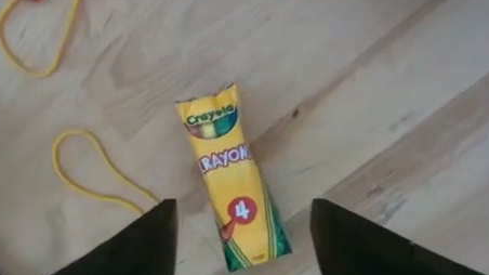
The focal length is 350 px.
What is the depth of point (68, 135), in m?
0.22
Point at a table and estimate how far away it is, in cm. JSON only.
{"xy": [370, 49], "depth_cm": 17.9}
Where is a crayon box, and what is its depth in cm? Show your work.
Position in the image: (230, 178)
Edges: (206, 97), (260, 263)
Span in pixels = √((260 − 206)² + (263 − 97)²) = 175 px
Physical span ≈ 9.5 cm
Depth = focal length × physical span / span in pixels = 350 × 9.5 / 175 = 19.0 cm
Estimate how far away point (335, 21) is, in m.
0.18
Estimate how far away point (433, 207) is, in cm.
18.6
